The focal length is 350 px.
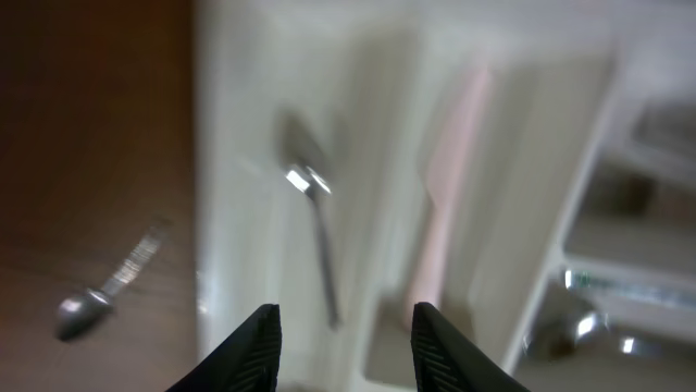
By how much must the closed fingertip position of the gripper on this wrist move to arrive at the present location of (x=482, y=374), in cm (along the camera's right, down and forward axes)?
(2.3, -0.4, -3.7)

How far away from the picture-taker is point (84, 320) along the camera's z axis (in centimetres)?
29.0

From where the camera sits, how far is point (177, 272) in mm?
263

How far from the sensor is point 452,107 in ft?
0.668

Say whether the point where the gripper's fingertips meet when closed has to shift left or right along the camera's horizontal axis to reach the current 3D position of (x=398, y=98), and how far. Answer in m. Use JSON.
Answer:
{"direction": "right", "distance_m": 0.029}

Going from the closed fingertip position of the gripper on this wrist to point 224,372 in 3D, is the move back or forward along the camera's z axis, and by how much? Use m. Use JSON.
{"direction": "back", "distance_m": 0.035}

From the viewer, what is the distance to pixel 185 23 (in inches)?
8.15

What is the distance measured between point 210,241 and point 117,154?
8.6 centimetres

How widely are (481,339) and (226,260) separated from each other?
0.619 ft

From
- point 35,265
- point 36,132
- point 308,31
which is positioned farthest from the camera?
point 35,265

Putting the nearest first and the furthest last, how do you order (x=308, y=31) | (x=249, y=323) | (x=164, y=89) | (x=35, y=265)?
(x=249, y=323) → (x=308, y=31) → (x=164, y=89) → (x=35, y=265)

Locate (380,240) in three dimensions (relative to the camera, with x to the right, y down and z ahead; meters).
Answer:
(0.020, 0.028, 0.233)

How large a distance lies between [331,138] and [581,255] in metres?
0.171

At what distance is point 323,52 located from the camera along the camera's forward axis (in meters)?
0.201

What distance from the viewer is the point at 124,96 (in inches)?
8.89

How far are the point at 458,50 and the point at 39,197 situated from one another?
1.007 ft

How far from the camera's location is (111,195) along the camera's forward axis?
0.250 m

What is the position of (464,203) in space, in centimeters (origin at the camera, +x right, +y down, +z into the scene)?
(7.1, 0.4, 22.0)

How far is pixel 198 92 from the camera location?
219 millimetres

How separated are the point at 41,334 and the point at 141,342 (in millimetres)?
94

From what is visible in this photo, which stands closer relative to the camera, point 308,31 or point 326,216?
point 308,31

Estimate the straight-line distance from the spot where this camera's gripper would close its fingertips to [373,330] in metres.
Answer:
0.174

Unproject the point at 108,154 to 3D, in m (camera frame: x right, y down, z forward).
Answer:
(-0.166, -0.029, 0.241)

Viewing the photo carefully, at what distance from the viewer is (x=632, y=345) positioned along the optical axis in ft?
0.758

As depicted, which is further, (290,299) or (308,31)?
(290,299)

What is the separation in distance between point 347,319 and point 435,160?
0.130 meters

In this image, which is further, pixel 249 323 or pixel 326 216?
pixel 326 216
